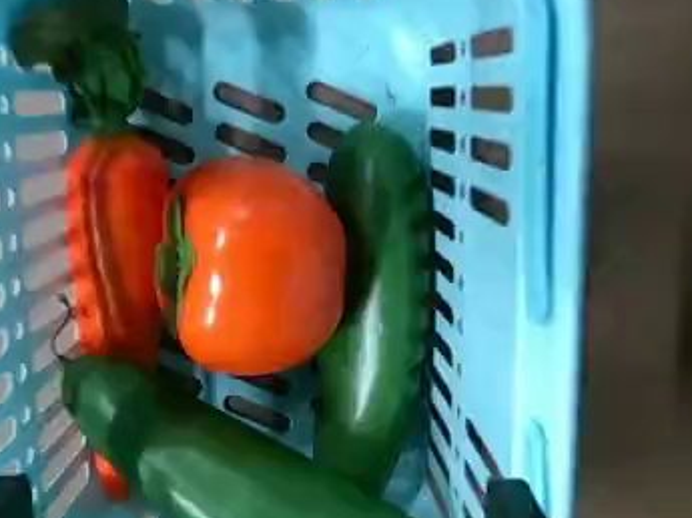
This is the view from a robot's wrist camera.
Along the gripper's pointing direction, how far is the fingertip plane from the tomato? I need it in centimetres. Round it. Format: JSON
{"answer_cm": 12}
Which one are the fingertips closer to: the carrot or the basket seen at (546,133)? Format: JSON
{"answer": "basket"}
How far does the tomato sit to either side of the jaws? I need it in centimetres. Round it. Format: JSON Count left as positive.
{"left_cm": 1}
What's the vertical misalignment between the gripper heading and the tomato, seen in the wrist cam? I need it in centimetres. Round it. Format: JSON Positive means down.
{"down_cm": -2}
